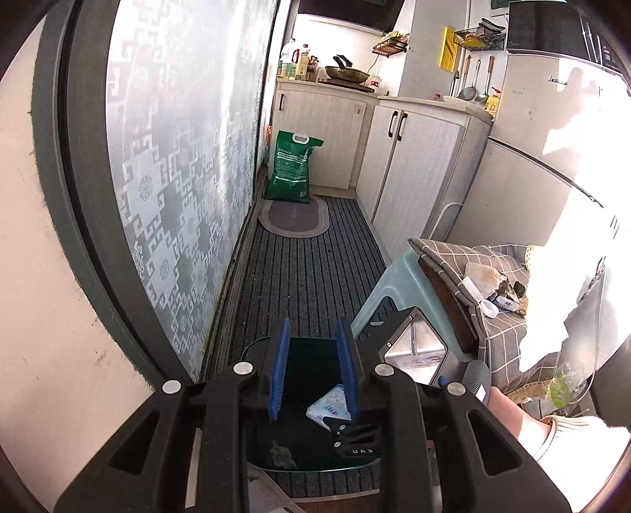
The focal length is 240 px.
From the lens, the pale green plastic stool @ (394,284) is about 39 centimeters away.
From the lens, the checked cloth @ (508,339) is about 21 centimeters away.
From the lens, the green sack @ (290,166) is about 132 centimeters away.
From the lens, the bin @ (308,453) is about 43 centimeters away.
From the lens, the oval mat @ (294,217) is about 128 centimeters away.
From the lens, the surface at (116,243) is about 16 centimeters away.
